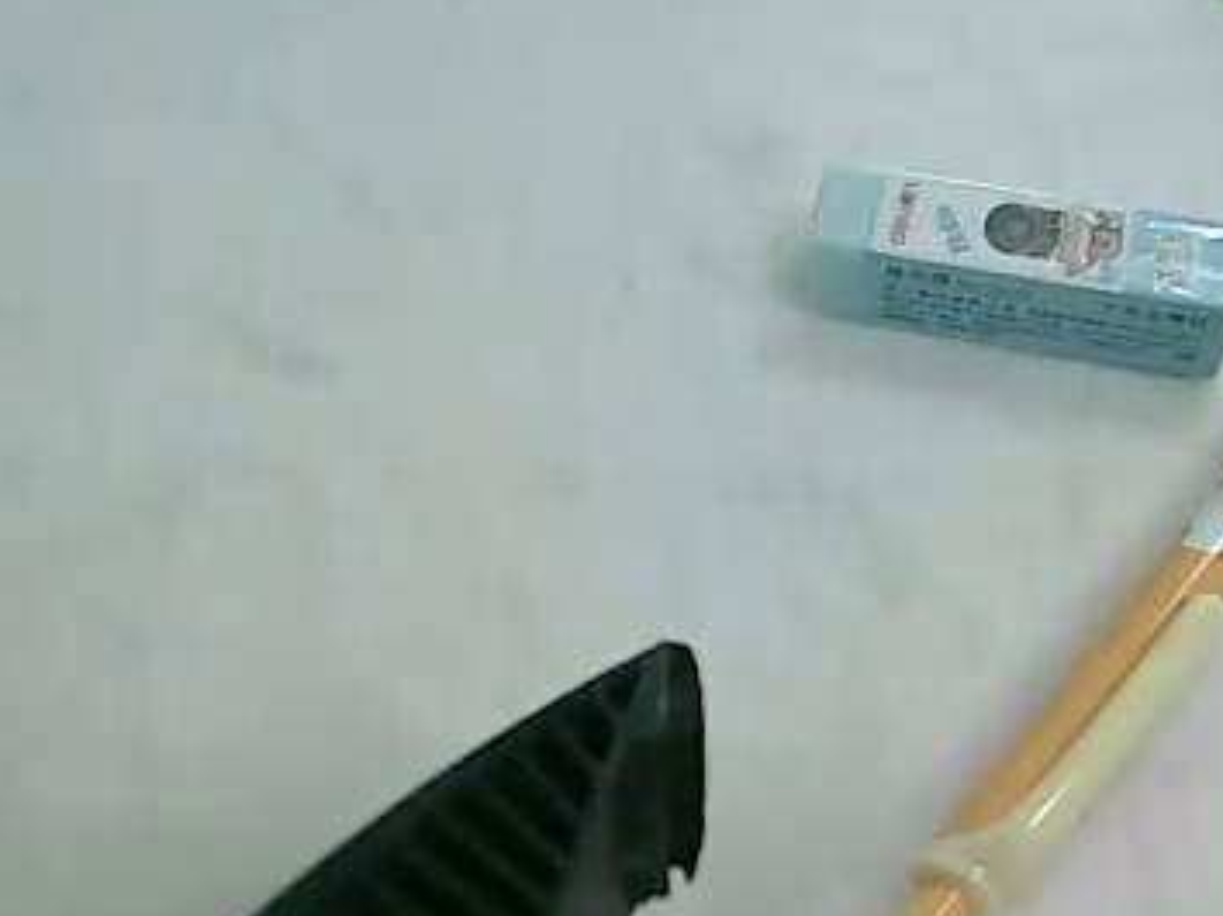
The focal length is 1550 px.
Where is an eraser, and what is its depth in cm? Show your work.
Pixel: (1034, 267)
Endpoints: (1016, 349), (1040, 195)
Size in the image = √((1040 - 1016)² + (349 - 195)²) = 156 px
Actual size ≈ 2.0 cm
Distance = focal length · actual size / size in the image = 1550 · 2.0 / 156 = 19.9 cm
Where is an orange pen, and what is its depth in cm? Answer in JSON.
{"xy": [1217, 565], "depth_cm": 18.1}
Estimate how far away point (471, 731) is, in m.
0.179
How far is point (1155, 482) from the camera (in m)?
0.194
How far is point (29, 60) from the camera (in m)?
0.236
